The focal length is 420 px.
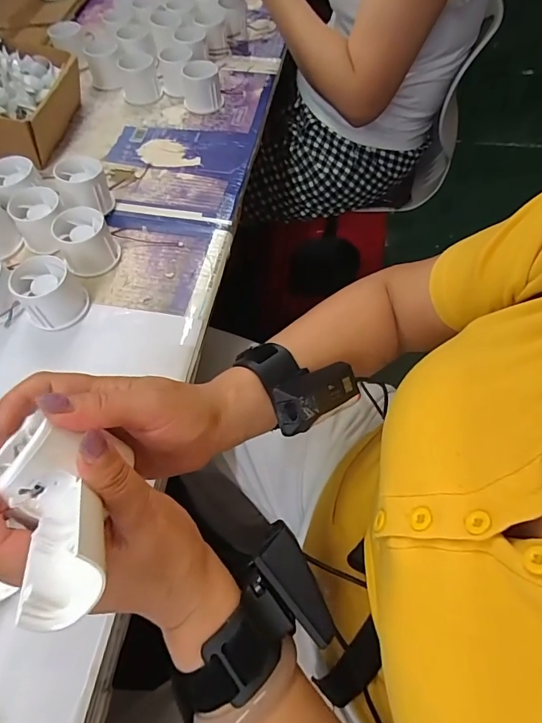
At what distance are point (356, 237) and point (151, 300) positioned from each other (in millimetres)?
653

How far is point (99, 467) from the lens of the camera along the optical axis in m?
0.215

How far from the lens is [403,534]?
245mm

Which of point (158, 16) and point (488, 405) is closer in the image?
point (488, 405)

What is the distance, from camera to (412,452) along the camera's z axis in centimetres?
26.4

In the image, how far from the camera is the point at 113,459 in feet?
0.723

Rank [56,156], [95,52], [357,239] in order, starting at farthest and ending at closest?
[357,239] → [95,52] → [56,156]

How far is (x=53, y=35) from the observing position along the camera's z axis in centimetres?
59.3

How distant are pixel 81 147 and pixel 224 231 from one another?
26.2 centimetres

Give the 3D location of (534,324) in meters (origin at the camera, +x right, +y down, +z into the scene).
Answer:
(0.140, -0.022, 0.222)

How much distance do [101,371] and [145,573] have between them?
0.218 meters

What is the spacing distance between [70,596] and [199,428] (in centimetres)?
10.2

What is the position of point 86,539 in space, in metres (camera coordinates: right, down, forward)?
(-0.086, 0.080, 0.207)

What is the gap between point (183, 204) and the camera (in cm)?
49.0

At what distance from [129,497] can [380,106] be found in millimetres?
607

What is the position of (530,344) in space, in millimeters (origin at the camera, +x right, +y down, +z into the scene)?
(136, -12, 221)

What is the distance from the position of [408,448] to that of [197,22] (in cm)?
71.6

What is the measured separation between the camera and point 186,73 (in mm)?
543

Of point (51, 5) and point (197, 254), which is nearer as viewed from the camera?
point (197, 254)

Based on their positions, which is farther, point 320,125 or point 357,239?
point 357,239

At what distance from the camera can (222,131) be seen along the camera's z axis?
0.557 metres

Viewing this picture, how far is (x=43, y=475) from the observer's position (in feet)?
0.711

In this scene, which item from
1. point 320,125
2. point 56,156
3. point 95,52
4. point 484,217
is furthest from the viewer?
point 484,217
